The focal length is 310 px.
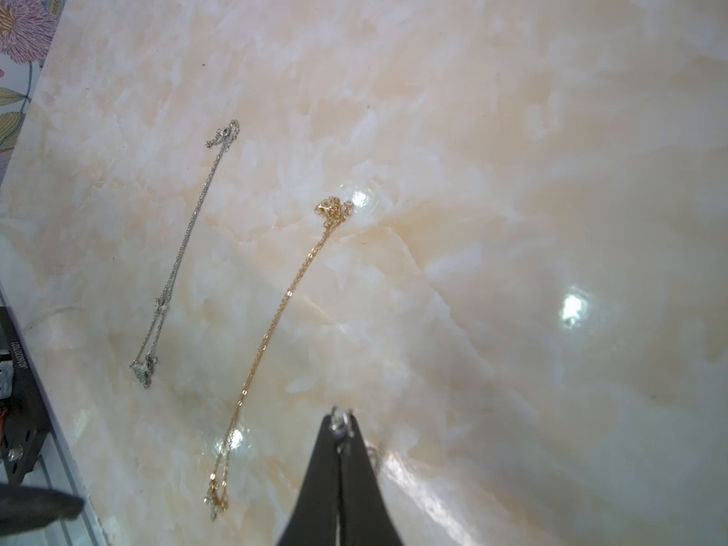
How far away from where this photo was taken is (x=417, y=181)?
0.147 m

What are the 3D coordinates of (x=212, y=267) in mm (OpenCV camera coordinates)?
(-103, -4, 198)

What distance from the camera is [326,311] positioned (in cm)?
16.0

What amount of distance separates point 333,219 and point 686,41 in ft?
0.480

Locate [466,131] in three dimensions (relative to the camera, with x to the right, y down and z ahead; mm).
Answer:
(46, -60, 140)

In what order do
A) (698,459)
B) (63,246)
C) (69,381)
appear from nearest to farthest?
1. (698,459)
2. (69,381)
3. (63,246)

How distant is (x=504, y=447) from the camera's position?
123 mm

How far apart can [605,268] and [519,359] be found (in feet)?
0.139

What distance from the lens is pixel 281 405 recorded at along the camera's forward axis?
165 mm

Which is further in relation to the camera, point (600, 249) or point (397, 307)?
point (397, 307)

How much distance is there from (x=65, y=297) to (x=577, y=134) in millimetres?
416

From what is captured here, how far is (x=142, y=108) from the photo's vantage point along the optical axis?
0.259 m

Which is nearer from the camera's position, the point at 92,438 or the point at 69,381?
the point at 92,438

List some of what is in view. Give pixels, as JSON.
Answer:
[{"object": "silver chain", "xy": [181, 255]}, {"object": "gold chain", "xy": [280, 307]}]

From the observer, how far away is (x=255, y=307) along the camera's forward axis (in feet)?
0.589

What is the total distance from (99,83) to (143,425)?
0.334 meters

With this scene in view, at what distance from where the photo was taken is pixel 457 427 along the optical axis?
0.426 ft

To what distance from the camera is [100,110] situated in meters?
0.293
